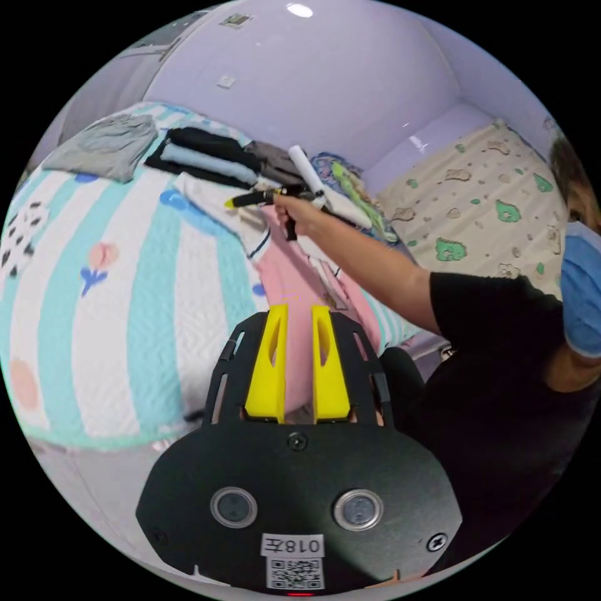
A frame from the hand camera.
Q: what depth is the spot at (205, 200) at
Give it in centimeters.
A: 37 cm
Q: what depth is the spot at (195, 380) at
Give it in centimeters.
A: 20 cm
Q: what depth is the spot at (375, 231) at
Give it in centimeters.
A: 125 cm
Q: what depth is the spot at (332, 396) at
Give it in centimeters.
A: 7 cm
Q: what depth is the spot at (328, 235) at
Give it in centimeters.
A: 32 cm
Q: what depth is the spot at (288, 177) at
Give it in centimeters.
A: 61 cm
